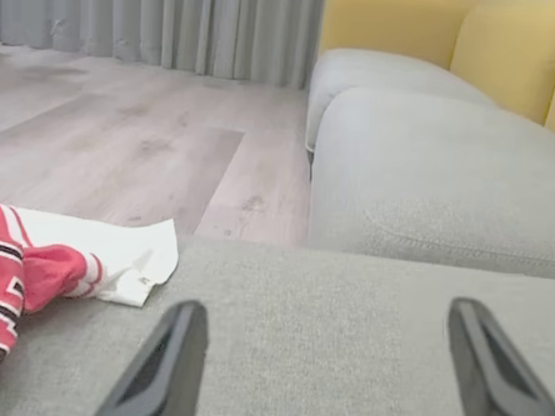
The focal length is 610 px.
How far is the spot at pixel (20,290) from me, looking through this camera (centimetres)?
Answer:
That's 28.7 cm.
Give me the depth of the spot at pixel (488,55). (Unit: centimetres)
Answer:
Close to 223.9 cm.
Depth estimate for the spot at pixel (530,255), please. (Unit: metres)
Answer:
It's about 0.660 m away.
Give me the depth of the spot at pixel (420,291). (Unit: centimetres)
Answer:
Around 41.9 cm.
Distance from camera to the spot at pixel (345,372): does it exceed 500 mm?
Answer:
no
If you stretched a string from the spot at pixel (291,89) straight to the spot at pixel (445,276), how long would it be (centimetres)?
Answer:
Around 331.7 cm, point to point.
